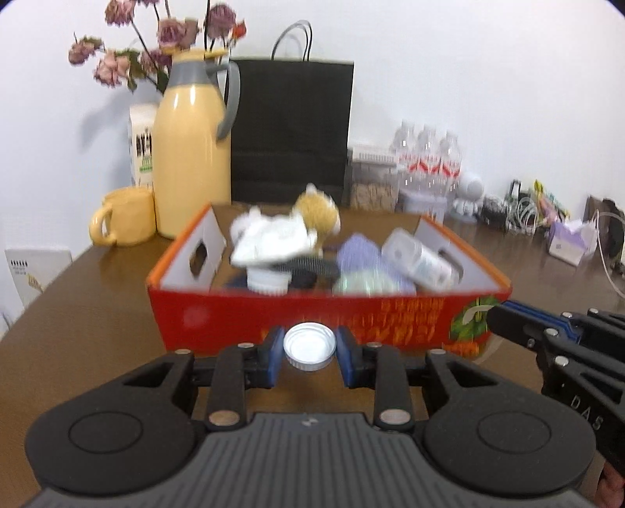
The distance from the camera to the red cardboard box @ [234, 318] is 8.3 inches.
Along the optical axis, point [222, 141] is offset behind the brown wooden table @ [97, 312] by 6.2 inches.
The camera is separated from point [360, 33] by 20.7 inches.
